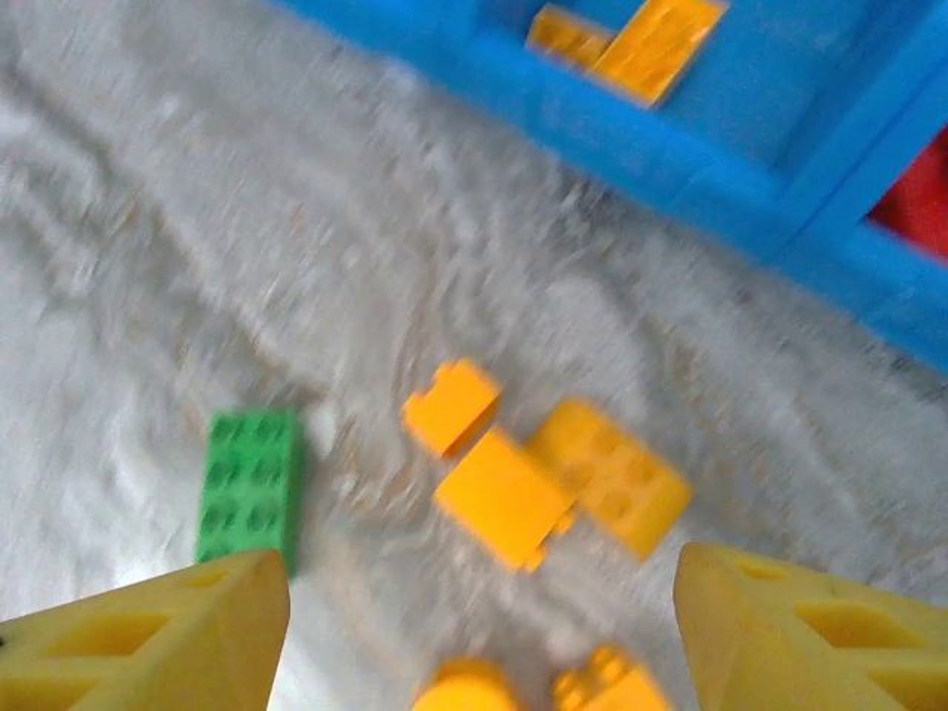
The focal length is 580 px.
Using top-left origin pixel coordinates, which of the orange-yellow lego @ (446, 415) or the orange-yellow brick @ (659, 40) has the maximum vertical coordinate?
the orange-yellow lego
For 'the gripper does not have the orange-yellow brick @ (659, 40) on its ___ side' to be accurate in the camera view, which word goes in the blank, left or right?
left
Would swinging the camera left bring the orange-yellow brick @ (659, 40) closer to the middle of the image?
no
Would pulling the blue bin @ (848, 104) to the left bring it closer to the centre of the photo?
yes
